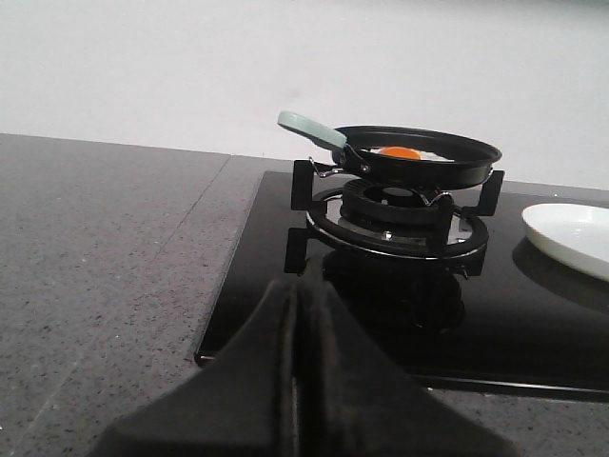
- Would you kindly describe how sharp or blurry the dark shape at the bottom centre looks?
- It looks blurry and out of focus.
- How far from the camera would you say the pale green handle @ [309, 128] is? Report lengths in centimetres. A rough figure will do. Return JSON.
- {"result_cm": 35}
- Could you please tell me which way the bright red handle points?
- The handle is pale green, pointing left.
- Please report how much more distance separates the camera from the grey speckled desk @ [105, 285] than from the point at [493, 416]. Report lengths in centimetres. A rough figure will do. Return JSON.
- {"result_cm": 9}
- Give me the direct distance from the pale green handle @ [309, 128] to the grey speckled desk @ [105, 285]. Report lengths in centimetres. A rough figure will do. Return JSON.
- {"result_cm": 18}
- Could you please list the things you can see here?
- I can see a black pan with a pale green handle and something orange inside, a burner on a glossy black stove, a white dish and a grey speckled surface.
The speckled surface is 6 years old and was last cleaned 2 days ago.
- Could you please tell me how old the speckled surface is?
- The speckled surface is 6 years old.
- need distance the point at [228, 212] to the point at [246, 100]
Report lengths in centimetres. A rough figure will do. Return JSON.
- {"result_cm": 28}
